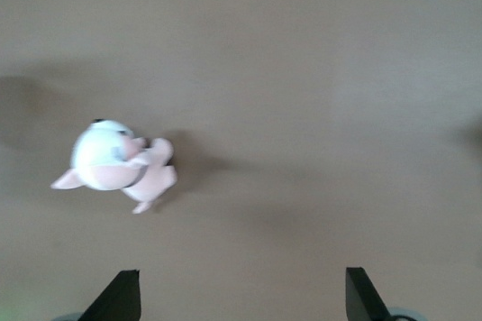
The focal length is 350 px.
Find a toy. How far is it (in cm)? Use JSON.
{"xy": [111, 160], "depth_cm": 52.4}
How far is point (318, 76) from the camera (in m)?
0.594
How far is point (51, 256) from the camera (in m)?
0.775
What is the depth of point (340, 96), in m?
0.587
